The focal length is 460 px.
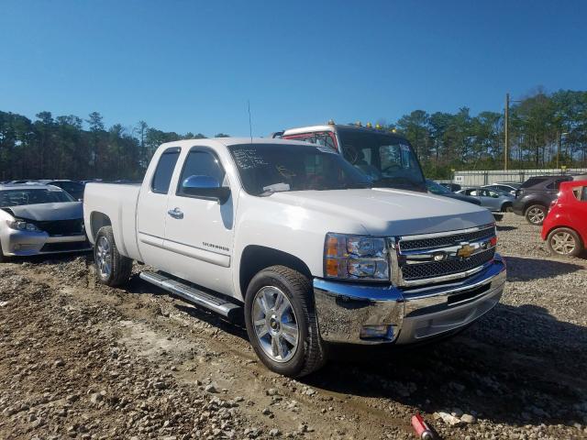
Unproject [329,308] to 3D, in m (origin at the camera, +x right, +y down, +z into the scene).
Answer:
(0.24, 0.59, 3.05)

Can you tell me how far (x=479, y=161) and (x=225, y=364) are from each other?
70.4 meters

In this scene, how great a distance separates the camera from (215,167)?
14.7 ft

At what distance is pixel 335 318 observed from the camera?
303 centimetres

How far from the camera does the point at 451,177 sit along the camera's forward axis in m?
54.1

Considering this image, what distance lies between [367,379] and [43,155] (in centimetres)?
7369

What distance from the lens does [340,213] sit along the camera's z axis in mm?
3246

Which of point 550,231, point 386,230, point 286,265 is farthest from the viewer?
point 550,231

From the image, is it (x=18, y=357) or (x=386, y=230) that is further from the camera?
(x=18, y=357)

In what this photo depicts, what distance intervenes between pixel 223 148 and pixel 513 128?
77.1 metres

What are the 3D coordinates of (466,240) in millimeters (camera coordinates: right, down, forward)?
(1293, 154, 3428)

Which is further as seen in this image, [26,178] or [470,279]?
[26,178]

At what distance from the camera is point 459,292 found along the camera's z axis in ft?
10.7

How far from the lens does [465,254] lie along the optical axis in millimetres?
3395

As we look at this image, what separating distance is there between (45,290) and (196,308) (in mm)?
2429

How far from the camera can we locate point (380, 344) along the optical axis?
302cm

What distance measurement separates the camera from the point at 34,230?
8391 mm

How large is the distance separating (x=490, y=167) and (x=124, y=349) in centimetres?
6064

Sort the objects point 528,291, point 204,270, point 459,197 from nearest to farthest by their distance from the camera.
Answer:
point 204,270, point 528,291, point 459,197

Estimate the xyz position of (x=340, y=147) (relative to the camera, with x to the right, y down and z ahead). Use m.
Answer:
(0.76, -1.17, 7.34)

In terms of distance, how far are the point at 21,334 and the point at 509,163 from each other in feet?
210

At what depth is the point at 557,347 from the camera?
13.8ft

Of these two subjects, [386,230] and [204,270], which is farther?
[204,270]
